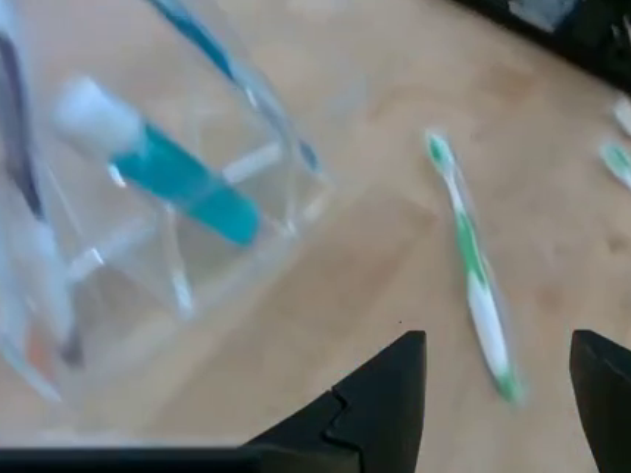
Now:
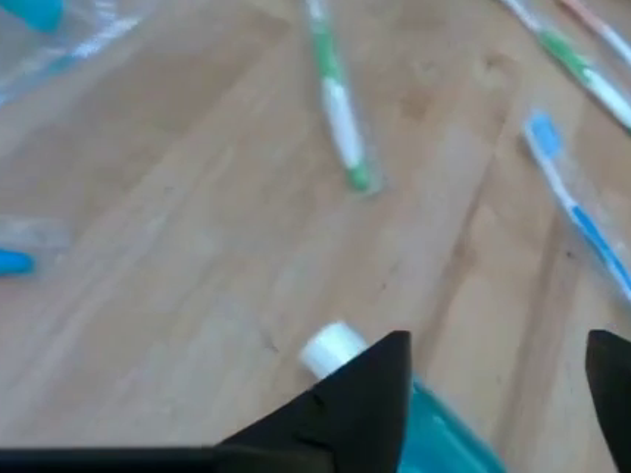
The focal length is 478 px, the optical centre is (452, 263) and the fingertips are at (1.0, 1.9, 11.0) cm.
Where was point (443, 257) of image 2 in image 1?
out of view
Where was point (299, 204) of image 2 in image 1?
[454, 416]
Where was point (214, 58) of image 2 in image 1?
[370, 255]
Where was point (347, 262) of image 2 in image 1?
out of view
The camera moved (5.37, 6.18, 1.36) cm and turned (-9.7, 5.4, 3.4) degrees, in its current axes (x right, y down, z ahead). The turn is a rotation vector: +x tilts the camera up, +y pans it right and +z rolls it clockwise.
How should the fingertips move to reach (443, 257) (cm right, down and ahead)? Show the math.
Match in image 1: out of view, so can't triangulate
Depth ≈ 23.9 cm
Right of the camera = (x - centre x) × depth / focal length = (443 - 452) × 23.9 / 478 = -0.5 cm
Down from the camera = (y - centre y) × depth / focal length = (257 - 263) × 23.9 / 478 = -0.3 cm
Offset = (right, down, depth) - fingertips = (-0.5, -0.3, 23.9) - (1.0, 1.9, 11.0) = (-1.5, -2.2, 12.9) cm
Between the fingers? no
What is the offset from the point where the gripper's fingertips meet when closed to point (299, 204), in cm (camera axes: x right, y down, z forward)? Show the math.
Match in image 1: (454, 416)
Lens distortion: small
With the camera's turn undone = (454, 416) rotated by (9.7, -5.4, -3.4) degrees = (416, 332)
Parallax in y = 332 - 204 = 128 px
Pixels from centre = 332 - 263 = 69 px
Depth = (focal length × move down - pixels from centre × move ahead) / parallax = (478 × 6.18 - 69 × 1.36) / 128 = (2954.04 - 93.84) / 128 = 2860.2 / 128 = 22.3 cm
Right of the camera = (x - centre x) × depth / focal length = (299 - 452) × 22.3 / 478 = -7.1 cm
Down from the camera = (y - centre y) × depth / focal length = (204 - 263) × 22.3 / 478 = -2.8 cm
Offset = (right, down, depth) - fingertips = (-7.1, -2.8, 22.3) - (1.0, 1.9, 11.0) = (-8.1, -4.7, 11.3) cm
Between the fingers? no
